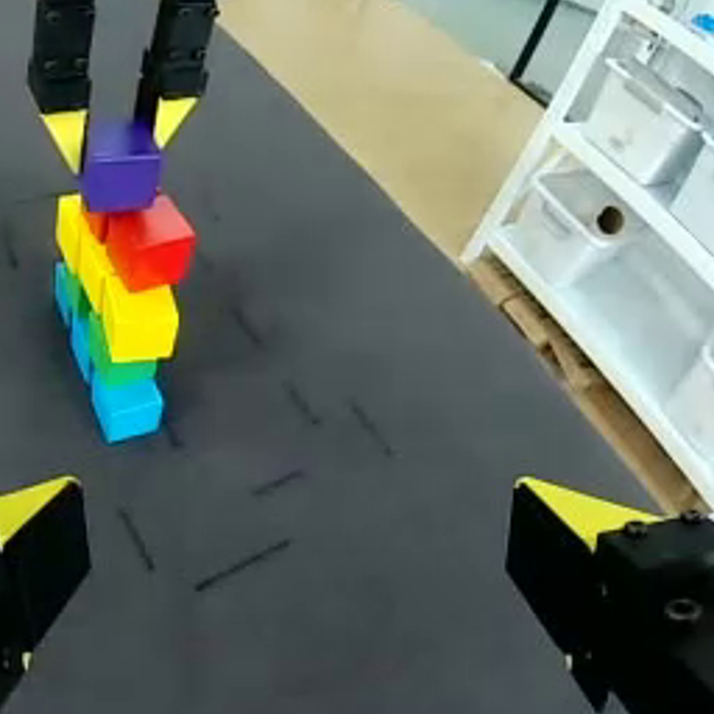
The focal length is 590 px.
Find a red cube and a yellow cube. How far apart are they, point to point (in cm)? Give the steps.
Red cube: pixel (149, 244), depth ≈ 25.0 cm
Yellow cube: pixel (138, 316), depth ≈ 26.3 cm
Offset in the image plane ≈ 3.4 cm
Depth offset = 26.3 - 25.0 = 1.3 cm
Distance = sqrt(offset in the image plane^2 + depth offset^2) = sqrt(3.4^2 + 1.3^2) = 3.6 cm
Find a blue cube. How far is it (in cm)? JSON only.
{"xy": [129, 411], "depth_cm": 29.0}
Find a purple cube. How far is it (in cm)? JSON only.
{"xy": [124, 163], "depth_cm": 23.1}
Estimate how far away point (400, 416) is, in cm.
37.8
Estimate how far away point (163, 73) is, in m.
0.230
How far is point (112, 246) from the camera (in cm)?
26.5
